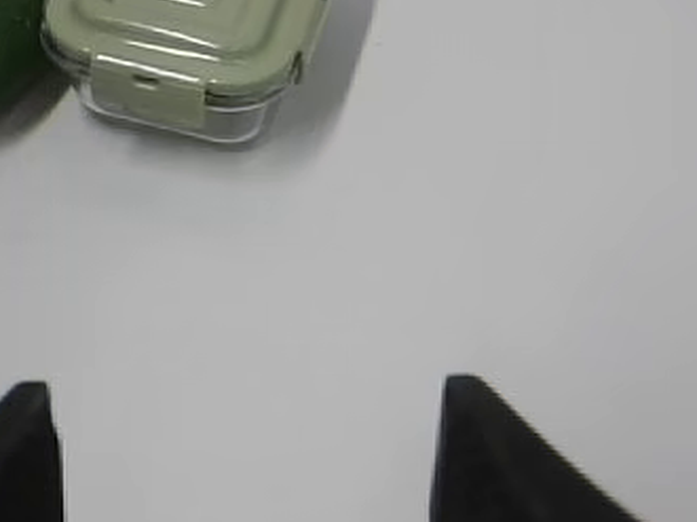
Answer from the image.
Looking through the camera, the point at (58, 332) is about 371 millimeters away.
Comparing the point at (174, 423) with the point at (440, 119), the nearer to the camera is the point at (174, 423).
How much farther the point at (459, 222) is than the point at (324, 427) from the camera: 56 millimeters.
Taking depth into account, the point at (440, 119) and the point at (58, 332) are 185 millimeters apart.
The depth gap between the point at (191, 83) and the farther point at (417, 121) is 71 millimeters.
